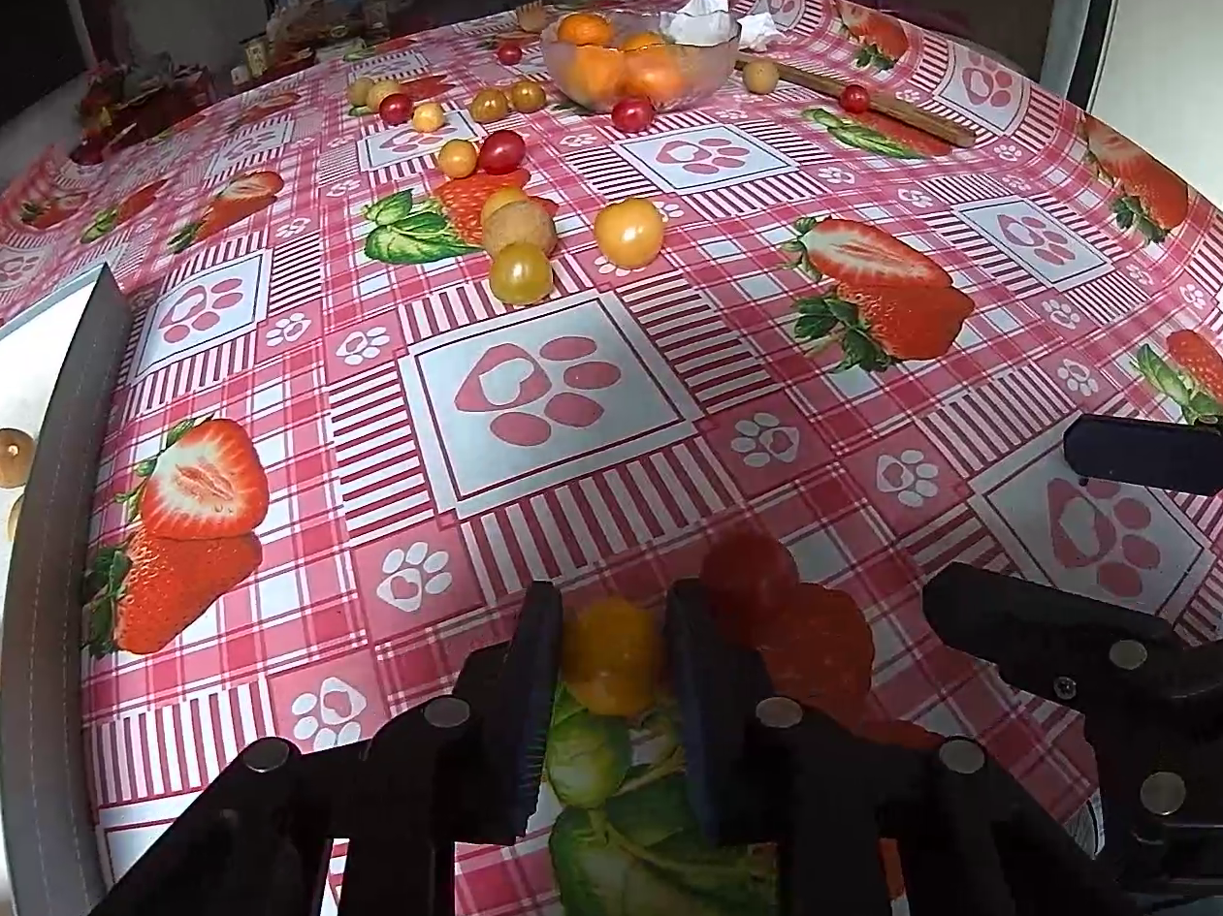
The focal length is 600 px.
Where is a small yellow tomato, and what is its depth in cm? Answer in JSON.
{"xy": [627, 230], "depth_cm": 19.4}
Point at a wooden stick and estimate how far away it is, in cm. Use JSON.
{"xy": [913, 116], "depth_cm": 30.4}
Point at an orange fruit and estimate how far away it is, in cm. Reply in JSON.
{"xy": [579, 29], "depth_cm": 30.8}
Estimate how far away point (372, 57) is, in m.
0.507
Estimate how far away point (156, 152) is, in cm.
42.7
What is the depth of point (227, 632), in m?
0.126
